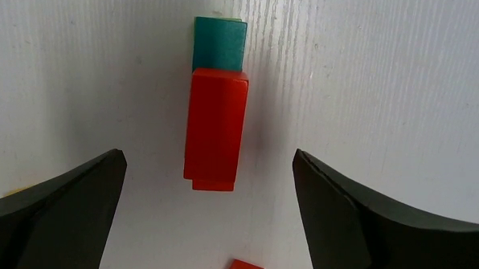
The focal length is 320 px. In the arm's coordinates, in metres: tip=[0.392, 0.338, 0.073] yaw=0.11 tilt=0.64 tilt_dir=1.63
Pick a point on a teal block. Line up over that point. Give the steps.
Teal block: pixel (219, 45)
Going straight down, the gripper lands at: (208, 157)
Offset right in the picture ≈ 0.006 m
Offset up in the picture ≈ 0.052 m
Picture right, in the arm's axes = (cos(yaw), sin(yaw)) = (cos(0.11), sin(0.11)) = (0.994, 0.110)
Picture up, in the arm's axes = (-sin(yaw), cos(yaw)) = (-0.110, 0.994)
Move = offset right × picture right + offset up × picture up = 0.006 × (0.994, 0.110) + 0.052 × (-0.110, 0.994) = (0.000, 0.052) m
New position = tip + move = (0.392, 0.338) + (0.000, 0.052) = (0.392, 0.390) m
Distance to move = √(0.000² + 0.052²) = 0.052 m
Lined up already (within 0.02 m)? 0.052 ≥ 0.02, so no
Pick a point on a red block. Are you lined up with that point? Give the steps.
Red block: pixel (219, 90)
Going straight down, the gripper lands at: (208, 157)
Offset right in the picture ≈ 0.005 m
Offset up in the picture ≈ 0.033 m
Picture right, in the arm's axes = (cos(yaw), sin(yaw)) = (cos(0.11), sin(0.11)) = (0.994, 0.110)
Picture up, in the arm's axes = (-sin(yaw), cos(yaw)) = (-0.110, 0.994)
Move = offset right × picture right + offset up × picture up = 0.005 × (0.994, 0.110) + 0.033 × (-0.110, 0.994) = (0.001, 0.033) m
New position = tip + move = (0.392, 0.338) + (0.001, 0.033) = (0.393, 0.371) m
Distance to move = √(0.001² + 0.033²) = 0.033 m
Lined up (within 0.02 m)? 0.033 ≥ 0.02, so no
